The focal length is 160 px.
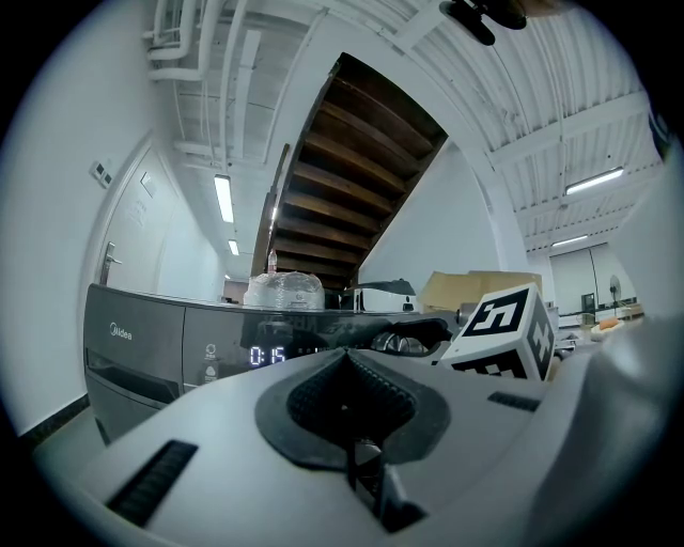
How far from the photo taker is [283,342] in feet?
0.568

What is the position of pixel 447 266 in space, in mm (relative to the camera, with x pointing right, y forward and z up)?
(939, 1308, 43)

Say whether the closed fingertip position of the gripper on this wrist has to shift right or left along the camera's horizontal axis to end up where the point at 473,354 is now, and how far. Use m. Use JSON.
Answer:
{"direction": "right", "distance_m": 0.081}

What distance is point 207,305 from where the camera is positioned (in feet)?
0.488

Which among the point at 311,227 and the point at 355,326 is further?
the point at 311,227

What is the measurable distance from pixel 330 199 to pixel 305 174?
1.313ft

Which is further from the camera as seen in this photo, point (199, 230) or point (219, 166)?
point (199, 230)

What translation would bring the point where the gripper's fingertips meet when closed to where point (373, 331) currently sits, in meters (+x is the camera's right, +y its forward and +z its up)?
(0.037, 0.119, -0.036)

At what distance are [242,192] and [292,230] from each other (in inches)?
52.72

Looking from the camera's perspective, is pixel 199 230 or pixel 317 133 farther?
pixel 199 230

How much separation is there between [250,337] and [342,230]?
183.0 centimetres

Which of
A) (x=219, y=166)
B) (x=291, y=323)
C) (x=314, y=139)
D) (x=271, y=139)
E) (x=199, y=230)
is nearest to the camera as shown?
(x=291, y=323)

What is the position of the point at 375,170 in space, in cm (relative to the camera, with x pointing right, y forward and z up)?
(31.5, 139.4, 97.7)

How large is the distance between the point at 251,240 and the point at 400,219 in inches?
132.42

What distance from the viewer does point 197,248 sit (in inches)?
88.56

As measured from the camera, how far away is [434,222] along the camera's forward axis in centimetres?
143.8

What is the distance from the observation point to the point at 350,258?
2192 millimetres

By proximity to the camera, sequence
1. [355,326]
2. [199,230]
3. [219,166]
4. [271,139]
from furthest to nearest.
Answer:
[199,230] > [219,166] > [271,139] > [355,326]

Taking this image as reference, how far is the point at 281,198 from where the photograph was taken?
4.285 feet

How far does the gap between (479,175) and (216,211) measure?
4.027 meters

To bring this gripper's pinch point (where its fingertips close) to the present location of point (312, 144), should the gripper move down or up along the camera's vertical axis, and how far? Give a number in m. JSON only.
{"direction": "up", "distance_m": 1.064}

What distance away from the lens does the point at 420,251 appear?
155.8 cm

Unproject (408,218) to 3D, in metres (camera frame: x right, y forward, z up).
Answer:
(0.745, 1.707, 0.601)

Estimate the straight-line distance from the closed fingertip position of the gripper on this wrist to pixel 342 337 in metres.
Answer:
0.102

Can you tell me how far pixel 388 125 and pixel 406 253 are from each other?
1294 mm

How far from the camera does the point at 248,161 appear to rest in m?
1.441

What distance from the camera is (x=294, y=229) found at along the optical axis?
1609 mm
